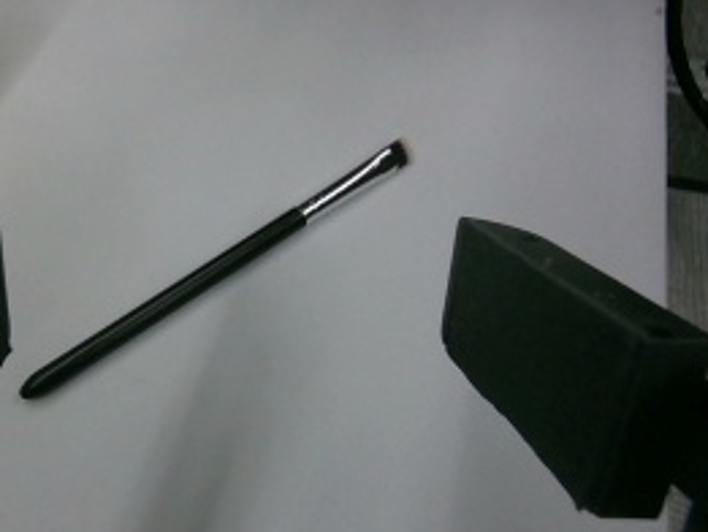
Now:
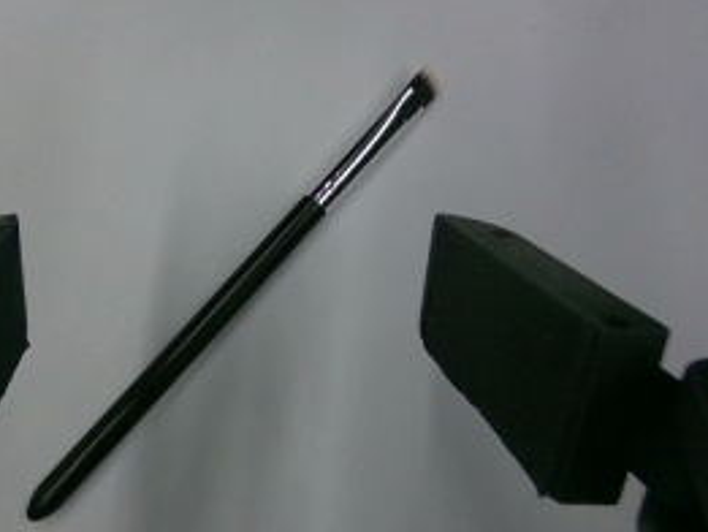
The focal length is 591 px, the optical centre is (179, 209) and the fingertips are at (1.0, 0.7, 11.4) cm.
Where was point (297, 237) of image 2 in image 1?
[281, 234]
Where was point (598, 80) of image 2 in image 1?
[539, 172]
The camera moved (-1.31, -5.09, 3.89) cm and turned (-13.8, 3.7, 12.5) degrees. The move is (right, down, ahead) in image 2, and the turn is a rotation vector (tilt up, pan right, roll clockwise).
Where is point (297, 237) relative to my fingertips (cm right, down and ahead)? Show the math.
In image 1: (281, 234)
Lens distortion: small
Corrected for the turn = (281, 234) rotated by (13.8, -3.7, -12.5) degrees = (231, 73)
Parallax in y = 73 − 237 = -164 px
Pixels from centre = 73 − 209 = -136 px
Depth = (focal length × move down − pixels from centre × move ahead) ÷ parallax = (591 × (-5.09) − (-136) × 3.89) ÷ (-164) = (-3008.19 − (-529.04)) ÷ (-164) = -2479.15 ÷ (-164) = 15.1 cm
Right of the camera = (x − centre x) × depth ÷ focal length = (297 − 179) × 15.1 ÷ 591 = 3.0 cm
Down from the camera = (y − centre y) × depth ÷ focal length = (237 − 209) × 15.1 ÷ 591 = 0.7 cm
Offset = (right, down, depth) − fingertips = (3.0, 0.7, 15.1) − (1.0, 0.7, 11.4) = (2.0, 0.0, 3.7) cm
Between the fingers? no
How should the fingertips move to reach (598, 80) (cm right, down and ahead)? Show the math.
In image 1: (539, 172)
Lens distortion: small
Corrected for the turn = (539, 172) rotated by (13.8, -3.7, -12.5) degrees = (476, -48)
Parallax in y = -48 − 80 = -128 px
Pixels from centre = -48 − 209 = -257 px
Depth = (focal length × move down − pixels from centre × move ahead) ÷ parallax = (591 × (-5.09) − (-257) × 3.89) ÷ (-128) = (-3008.19 − (-999.73)) ÷ (-128) = -2008.46 ÷ (-128) = 15.7 cm
Right of the camera ≈ 11.3 cm
Down from the camera ≈ -3.5 cm
Offset = (right, down, depth) − fingertips = (11.3, -3.5, 15.7) − (1.0, 0.7, 11.4) = (10.3, -4.2, 4.3) cm
Between the fingers? no
